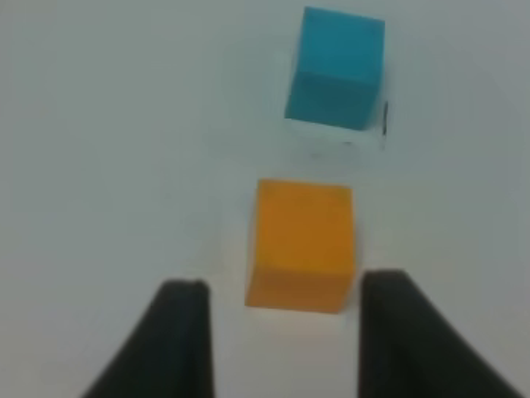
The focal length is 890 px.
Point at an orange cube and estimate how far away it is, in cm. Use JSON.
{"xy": [302, 246], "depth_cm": 35.0}
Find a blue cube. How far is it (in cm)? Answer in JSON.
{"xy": [336, 70], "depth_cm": 41.0}
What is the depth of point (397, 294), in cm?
11.1
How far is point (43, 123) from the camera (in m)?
0.421
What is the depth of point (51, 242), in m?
0.383
